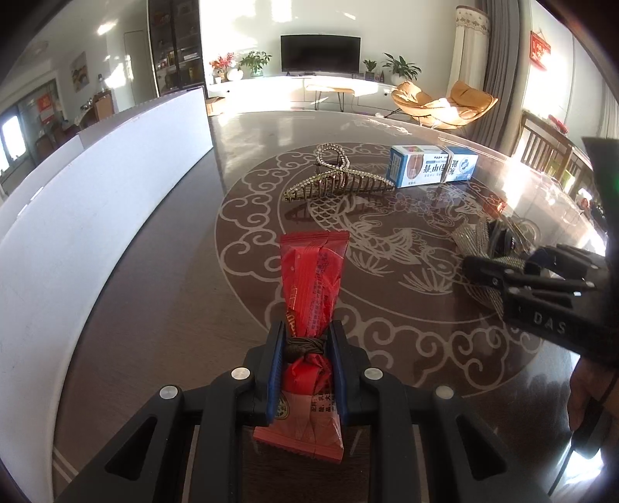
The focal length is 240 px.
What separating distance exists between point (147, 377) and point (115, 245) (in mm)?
114

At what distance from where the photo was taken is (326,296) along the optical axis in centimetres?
10.6

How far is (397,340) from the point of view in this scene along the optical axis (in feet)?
0.393

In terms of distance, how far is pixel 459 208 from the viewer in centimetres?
20.3

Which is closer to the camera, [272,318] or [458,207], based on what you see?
[272,318]

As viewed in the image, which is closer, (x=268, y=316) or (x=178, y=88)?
(x=268, y=316)

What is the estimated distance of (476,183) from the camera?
0.248 m

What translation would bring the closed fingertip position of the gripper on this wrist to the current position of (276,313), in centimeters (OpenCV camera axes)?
(-1.5, -0.9, 0.1)

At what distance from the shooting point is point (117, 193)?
141mm

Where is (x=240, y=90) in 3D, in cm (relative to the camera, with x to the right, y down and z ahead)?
(-75.4, -208.6, 213.6)

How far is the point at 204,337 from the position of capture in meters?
0.121

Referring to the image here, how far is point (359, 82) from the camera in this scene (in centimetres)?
191.4

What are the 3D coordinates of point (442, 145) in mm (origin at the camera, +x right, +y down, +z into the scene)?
(250, -223, 335)

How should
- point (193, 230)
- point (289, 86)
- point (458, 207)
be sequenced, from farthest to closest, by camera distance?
1. point (289, 86)
2. point (458, 207)
3. point (193, 230)

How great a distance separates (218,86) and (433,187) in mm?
3049

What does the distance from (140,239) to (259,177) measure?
13.2cm

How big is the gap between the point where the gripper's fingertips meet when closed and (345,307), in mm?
27

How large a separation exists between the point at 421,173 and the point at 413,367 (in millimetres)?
193

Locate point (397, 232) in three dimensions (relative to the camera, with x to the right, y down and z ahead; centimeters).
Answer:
(7.3, -2.8, 17.5)

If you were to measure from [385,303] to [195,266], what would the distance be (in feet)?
0.419

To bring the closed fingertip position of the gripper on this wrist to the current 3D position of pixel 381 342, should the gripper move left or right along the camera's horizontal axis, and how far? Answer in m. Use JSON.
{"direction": "right", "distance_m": 0.042}

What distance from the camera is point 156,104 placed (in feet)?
0.536

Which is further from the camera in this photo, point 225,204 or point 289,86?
point 289,86

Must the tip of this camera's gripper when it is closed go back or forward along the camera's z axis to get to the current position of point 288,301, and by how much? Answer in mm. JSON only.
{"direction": "back", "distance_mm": 24}

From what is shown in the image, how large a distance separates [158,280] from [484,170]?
0.460 metres

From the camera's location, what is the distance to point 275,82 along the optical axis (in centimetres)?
203.2

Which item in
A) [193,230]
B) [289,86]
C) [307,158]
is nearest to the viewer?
[193,230]
